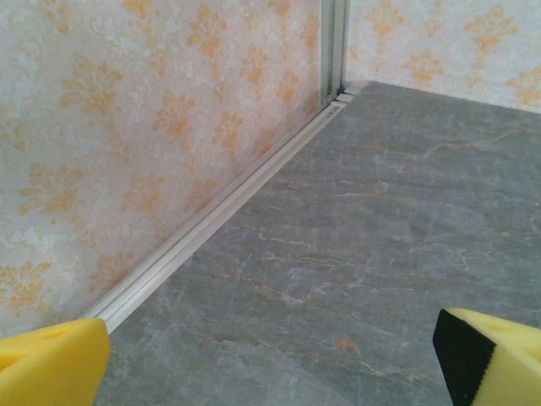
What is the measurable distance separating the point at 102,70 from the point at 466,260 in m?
0.366

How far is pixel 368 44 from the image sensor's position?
53.7cm

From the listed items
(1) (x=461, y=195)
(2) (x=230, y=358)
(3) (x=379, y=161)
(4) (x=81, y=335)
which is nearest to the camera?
(4) (x=81, y=335)

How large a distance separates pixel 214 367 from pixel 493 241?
0.278 metres

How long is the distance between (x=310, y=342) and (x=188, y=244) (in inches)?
6.48

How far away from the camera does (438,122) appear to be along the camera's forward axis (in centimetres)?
46.1

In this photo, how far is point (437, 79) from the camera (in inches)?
19.95

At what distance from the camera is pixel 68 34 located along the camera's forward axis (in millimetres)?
254

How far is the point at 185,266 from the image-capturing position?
333 millimetres

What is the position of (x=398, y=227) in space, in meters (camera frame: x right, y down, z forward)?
(0.135, 0.025, 0.337)

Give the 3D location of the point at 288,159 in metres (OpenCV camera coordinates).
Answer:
(0.029, -0.058, 0.439)

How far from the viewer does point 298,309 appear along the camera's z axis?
28.6 centimetres

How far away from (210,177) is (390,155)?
0.777ft

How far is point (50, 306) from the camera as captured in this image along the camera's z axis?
0.327m

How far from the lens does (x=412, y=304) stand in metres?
0.278

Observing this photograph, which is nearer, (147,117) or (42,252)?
(42,252)

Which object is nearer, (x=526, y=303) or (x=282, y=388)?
(x=282, y=388)

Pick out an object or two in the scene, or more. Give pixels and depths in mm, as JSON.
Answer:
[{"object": "wallpapered wall", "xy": [127, 127], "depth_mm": 324}]
